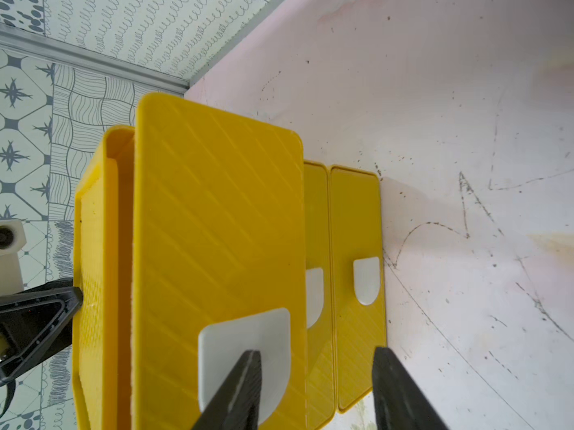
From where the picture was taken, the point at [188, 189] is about 10 centimeters away.
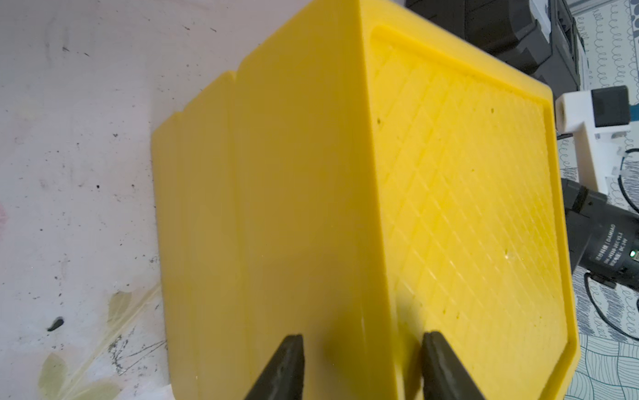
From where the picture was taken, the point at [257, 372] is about 13 centimeters away.
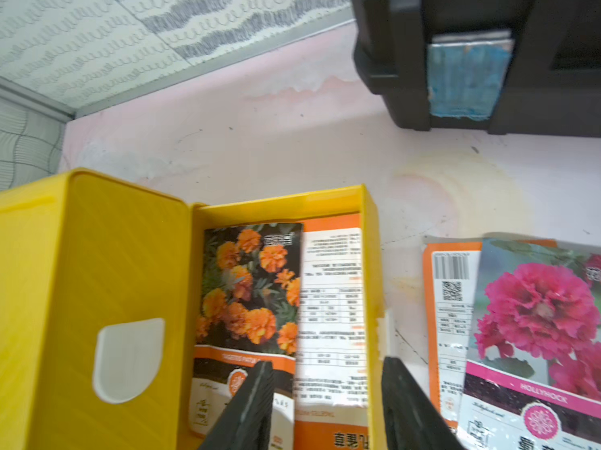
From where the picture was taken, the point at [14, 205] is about 17 centimeters away.
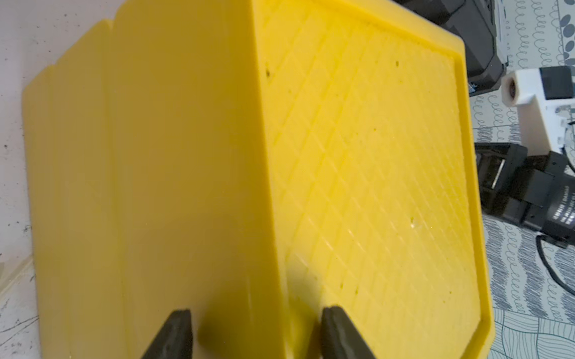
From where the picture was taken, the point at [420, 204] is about 16 centimeters away.
